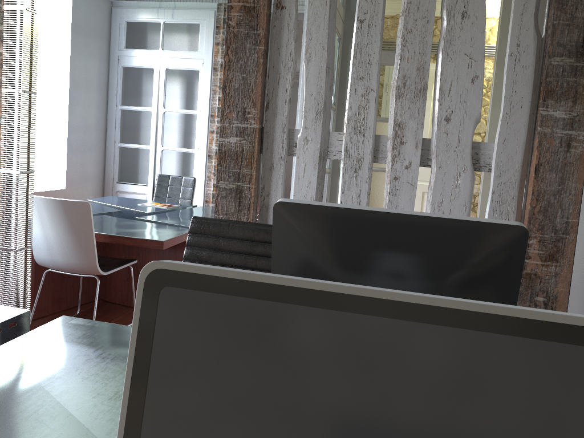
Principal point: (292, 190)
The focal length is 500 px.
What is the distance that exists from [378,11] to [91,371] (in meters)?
1.66

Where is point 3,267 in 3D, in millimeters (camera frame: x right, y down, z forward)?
(-1466, 391, 2563)

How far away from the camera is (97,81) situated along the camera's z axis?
18.5 feet

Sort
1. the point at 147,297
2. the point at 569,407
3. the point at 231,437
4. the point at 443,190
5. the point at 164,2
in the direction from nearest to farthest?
the point at 569,407
the point at 231,437
the point at 147,297
the point at 443,190
the point at 164,2

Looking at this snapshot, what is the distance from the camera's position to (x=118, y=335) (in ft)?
4.86

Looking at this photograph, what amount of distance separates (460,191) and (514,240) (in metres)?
1.15

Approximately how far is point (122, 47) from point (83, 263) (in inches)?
138

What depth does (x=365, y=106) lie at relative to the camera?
6.87 ft

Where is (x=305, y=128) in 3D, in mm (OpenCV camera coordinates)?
(57, -266, 2157)

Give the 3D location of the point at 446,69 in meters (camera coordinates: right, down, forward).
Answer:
(0.62, -0.48, 2.02)

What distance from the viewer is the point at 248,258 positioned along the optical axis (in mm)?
1887

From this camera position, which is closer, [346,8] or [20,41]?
[20,41]

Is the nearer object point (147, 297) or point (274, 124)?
point (147, 297)

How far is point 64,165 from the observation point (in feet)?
17.2

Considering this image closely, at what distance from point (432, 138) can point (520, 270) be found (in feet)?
3.89

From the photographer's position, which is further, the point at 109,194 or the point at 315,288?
the point at 109,194

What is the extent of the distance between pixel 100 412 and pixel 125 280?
9.56ft

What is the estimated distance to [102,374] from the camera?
1238mm

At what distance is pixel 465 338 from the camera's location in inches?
15.4

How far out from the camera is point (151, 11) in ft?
18.5

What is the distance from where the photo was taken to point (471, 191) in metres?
2.03

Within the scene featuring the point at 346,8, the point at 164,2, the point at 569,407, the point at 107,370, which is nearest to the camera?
the point at 569,407

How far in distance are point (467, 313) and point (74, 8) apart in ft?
18.5
